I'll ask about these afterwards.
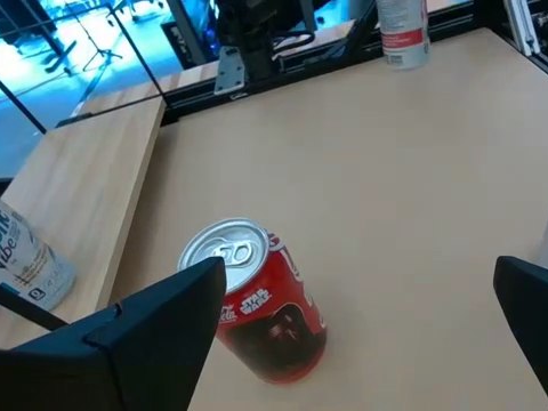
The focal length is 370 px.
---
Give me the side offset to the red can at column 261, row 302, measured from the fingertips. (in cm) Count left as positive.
4.6
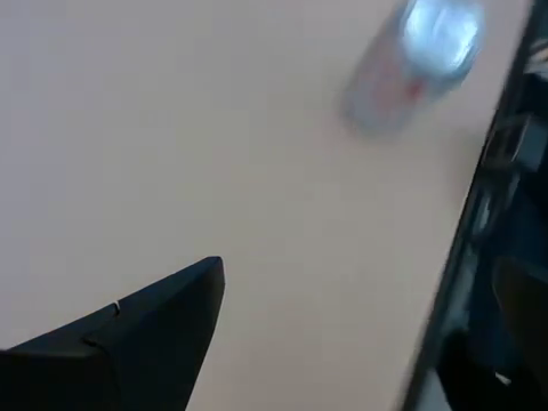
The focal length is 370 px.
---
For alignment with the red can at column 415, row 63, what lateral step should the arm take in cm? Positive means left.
-5.1
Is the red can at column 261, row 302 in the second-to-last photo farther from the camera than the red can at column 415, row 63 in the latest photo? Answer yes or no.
no
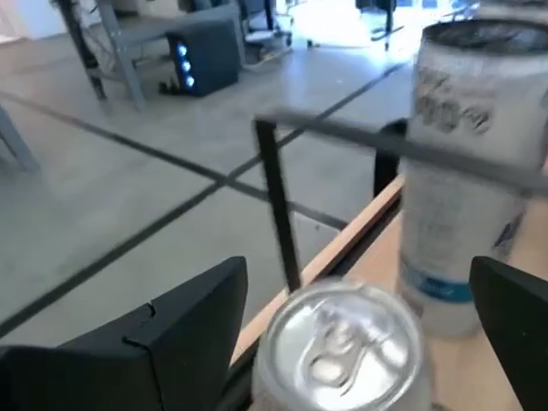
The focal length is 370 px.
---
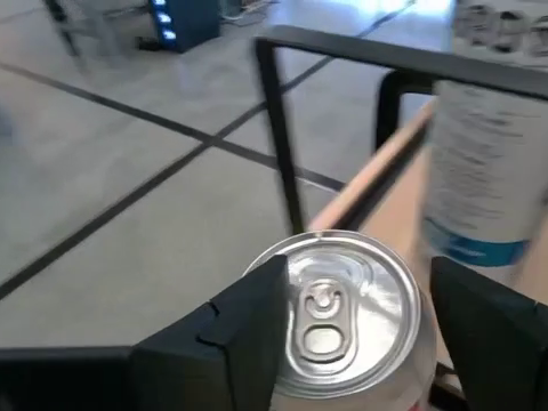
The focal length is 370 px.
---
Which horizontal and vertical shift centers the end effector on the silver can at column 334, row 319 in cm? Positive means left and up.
(0.8, -0.7)
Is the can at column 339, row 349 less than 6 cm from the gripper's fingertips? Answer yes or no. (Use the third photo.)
yes
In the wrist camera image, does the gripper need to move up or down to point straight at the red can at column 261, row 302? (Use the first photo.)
down
